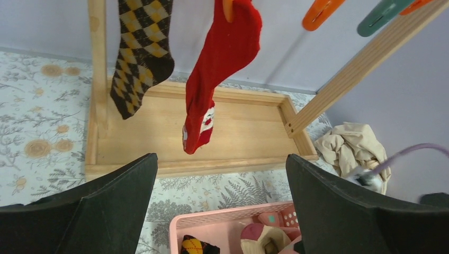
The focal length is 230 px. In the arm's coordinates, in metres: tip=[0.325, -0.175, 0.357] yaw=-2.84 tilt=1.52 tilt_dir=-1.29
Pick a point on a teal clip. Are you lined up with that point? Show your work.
Teal clip: pixel (373, 26)
Going straight down, the gripper lands at: (148, 246)
Error right in the picture ≈ 0.104 m
Error up in the picture ≈ 0.110 m
Picture right, in the arm's axes = (cos(yaw), sin(yaw)) = (cos(-2.84), sin(-2.84)) = (-0.955, -0.297)
Picture up, in the arm's axes = (-sin(yaw), cos(yaw)) = (0.297, -0.955)
Move = error right × picture right + error up × picture up = 0.104 × (-0.955, -0.297) + 0.110 × (0.297, -0.955) = (-0.067, -0.136) m
Target = tip + move = (0.325, -0.175) + (-0.067, -0.136) = (0.258, -0.311) m
Length of the move = √((-0.067)² + (-0.136)²) = 0.152 m
Lined up (within 0.02 m)? 0.152 ≥ 0.02, so no
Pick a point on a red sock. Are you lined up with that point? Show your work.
Red sock: pixel (231, 47)
Going straight down, the gripper lands at: (148, 246)
Error right in the picture ≈ -0.005 m, ignoring height (the point only appears right of the landing spot because of the viewpoint)
Error up in the picture ≈ 0.083 m
Picture right, in the arm's axes = (cos(yaw), sin(yaw)) = (cos(-2.84), sin(-2.84)) = (-0.955, -0.297)
Picture up, in the arm's axes = (-sin(yaw), cos(yaw)) = (0.297, -0.955)
Move = error right × picture right + error up × picture up = -0.005 × (-0.955, -0.297) + 0.083 × (0.297, -0.955) = (0.029, -0.078) m
Target = tip + move = (0.325, -0.175) + (0.029, -0.078) = (0.354, -0.253) m
Length of the move = √(0.029² + (-0.078)²) = 0.083 m
Lined up (within 0.02 m)? 0.083 ≥ 0.02, so no
